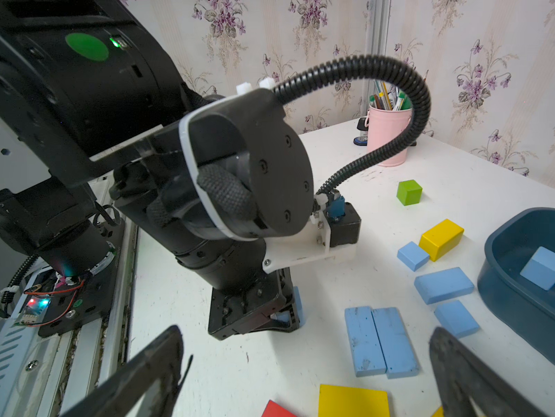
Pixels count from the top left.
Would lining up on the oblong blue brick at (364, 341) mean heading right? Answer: yes
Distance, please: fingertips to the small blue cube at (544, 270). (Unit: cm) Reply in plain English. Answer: Measured at the fingertips, my distance to the small blue cube at (544, 270) is 34.0 centimeters.
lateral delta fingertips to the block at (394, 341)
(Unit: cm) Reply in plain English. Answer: The lateral offset of the block at (394, 341) from the gripper fingertips is 8.8 centimeters to the right.
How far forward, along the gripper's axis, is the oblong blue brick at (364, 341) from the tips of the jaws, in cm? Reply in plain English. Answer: Only counting the approach direction, the oblong blue brick at (364, 341) is forward of the fingertip plane by 9.7 centimeters.
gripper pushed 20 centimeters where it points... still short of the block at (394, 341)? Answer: no
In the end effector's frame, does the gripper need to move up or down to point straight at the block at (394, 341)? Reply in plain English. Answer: To aim directly at the block at (394, 341), the end effector must shift, in its own frame, down.
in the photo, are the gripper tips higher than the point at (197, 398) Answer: Yes.
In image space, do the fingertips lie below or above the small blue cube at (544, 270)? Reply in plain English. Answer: In the camera image, the fingertips are below the small blue cube at (544, 270).
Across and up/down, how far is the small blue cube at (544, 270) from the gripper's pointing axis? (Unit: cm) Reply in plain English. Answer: The alignment correction needed for the small blue cube at (544, 270) in the gripper's own frame is 28.4 centimeters to the right and 10.1 centimeters down.
